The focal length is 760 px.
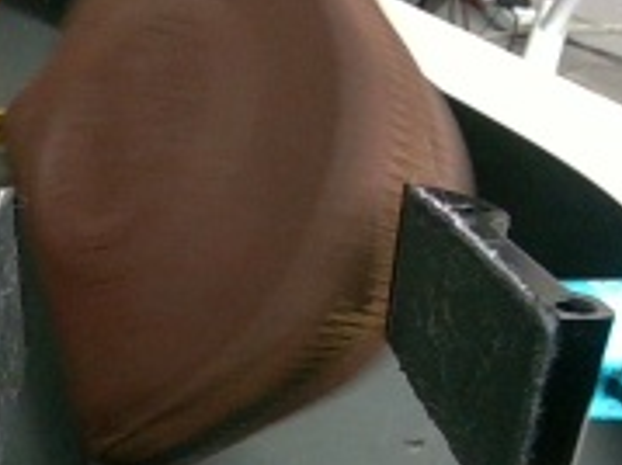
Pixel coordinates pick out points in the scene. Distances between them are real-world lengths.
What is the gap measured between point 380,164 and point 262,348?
3.3cm

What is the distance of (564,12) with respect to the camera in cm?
163.9

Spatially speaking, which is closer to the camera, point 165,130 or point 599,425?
point 165,130

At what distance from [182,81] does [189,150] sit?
0.014 meters

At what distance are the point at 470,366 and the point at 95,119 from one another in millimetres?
96

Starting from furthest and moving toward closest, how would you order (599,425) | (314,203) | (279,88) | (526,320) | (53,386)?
(599,425) > (53,386) > (279,88) > (314,203) > (526,320)

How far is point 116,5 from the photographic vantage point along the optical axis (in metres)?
0.157

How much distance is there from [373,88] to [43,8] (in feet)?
0.534

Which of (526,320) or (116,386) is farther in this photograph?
(116,386)

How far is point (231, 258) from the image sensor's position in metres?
0.126

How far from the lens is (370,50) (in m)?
0.125

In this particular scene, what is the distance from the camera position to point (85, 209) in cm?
14.7

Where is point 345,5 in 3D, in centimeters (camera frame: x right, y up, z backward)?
(0.5, 3.7, -13.0)

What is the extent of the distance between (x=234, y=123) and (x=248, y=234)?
0.021 metres

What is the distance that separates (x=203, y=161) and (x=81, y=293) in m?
0.037

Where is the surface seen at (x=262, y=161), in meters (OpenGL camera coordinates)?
(-0.008, 0.012, -0.128)

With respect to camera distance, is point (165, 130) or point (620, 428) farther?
point (620, 428)

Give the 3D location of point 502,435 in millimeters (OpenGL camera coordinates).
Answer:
(19, -21, -83)

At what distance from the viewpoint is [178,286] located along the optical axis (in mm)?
131

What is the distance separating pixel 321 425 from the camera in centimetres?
16.4

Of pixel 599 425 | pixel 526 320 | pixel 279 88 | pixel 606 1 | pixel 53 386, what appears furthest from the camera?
pixel 606 1

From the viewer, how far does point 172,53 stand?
145 mm

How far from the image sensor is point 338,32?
0.127 meters
